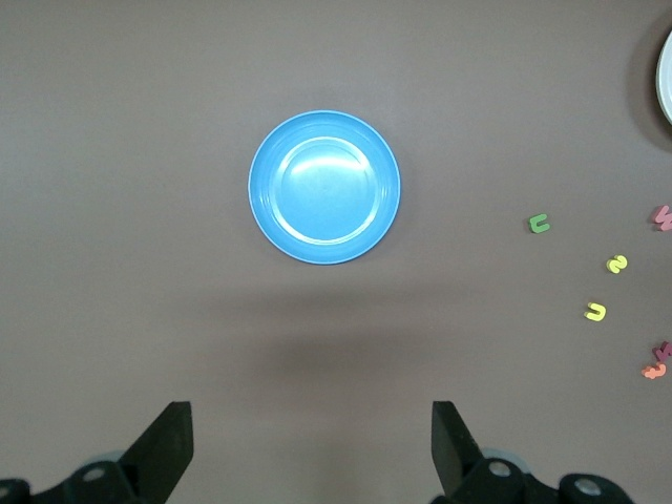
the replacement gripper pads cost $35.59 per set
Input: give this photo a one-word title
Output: plate
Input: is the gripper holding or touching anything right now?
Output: no, the gripper is open and isn't holding anything.
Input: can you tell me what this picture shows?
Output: it's a view down onto a grey-brown surface with a round blue plate, a few small colorful letter-like pieces on the right, part of a white round object at the edge, and two black gripper fingers at the bottom.
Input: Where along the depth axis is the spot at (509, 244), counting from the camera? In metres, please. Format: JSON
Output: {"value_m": 0.562}
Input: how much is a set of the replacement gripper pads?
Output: $35.59 per set
